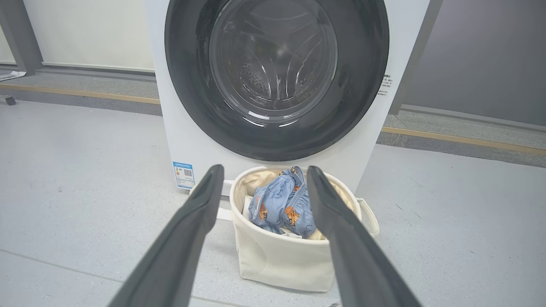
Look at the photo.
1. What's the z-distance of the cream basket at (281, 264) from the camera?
Around 47.9 centimetres.
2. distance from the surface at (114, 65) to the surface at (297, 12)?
Around 159.9 centimetres.
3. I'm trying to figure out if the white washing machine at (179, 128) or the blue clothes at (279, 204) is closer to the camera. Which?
The blue clothes.
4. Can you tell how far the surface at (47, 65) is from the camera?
Around 153.3 centimetres.
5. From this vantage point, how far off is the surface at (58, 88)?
Around 130.5 centimetres.
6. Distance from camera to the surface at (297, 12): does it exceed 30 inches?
No.
